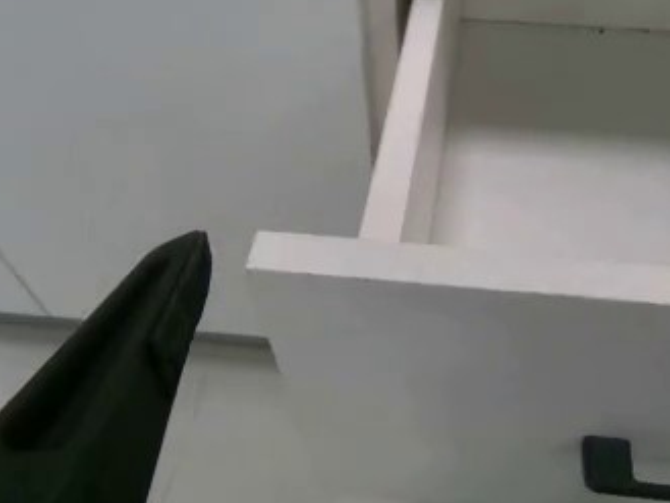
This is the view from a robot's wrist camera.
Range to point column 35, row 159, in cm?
~55.5 cm

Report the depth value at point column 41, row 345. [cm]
~88.1 cm

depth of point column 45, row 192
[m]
~0.585 m

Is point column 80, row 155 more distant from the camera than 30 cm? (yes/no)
yes

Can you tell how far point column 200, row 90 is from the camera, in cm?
~46.7 cm

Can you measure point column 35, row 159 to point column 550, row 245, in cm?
~40.1 cm

